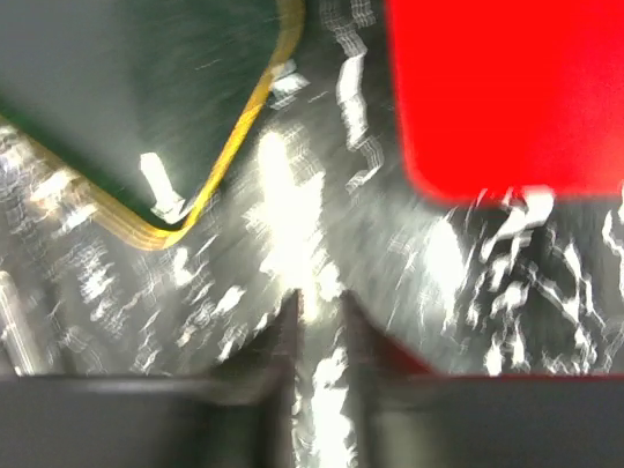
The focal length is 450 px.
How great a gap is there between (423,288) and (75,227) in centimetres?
25.7

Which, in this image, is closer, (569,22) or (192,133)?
(569,22)

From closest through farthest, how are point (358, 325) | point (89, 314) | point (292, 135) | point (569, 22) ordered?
point (358, 325) → point (569, 22) → point (292, 135) → point (89, 314)

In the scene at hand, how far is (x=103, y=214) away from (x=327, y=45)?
0.659ft

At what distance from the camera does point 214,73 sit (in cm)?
26.5

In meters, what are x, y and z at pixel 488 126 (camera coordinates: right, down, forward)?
(0.094, -0.057, 0.238)

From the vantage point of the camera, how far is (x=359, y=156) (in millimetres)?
263

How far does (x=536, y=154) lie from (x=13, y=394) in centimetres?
25.2

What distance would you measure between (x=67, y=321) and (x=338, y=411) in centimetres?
23.8

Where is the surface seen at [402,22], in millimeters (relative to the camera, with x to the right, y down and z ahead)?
(47, -109, 231)

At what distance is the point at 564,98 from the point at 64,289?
377 millimetres

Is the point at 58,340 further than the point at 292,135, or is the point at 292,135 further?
the point at 58,340

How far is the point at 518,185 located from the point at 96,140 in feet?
0.873

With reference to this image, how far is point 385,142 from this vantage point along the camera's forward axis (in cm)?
25.7

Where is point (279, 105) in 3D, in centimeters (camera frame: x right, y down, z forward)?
(-1.9, -7.5, 26.6)

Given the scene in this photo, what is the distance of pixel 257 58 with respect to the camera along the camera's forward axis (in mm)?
256

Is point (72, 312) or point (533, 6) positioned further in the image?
point (72, 312)

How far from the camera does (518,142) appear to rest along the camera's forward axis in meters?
0.236

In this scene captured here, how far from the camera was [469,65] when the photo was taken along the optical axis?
23.0 cm

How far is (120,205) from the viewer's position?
310mm

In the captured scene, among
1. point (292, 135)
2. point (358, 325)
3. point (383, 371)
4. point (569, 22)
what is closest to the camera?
point (383, 371)

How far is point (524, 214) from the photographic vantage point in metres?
0.249

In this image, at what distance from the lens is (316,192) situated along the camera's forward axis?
0.917 ft
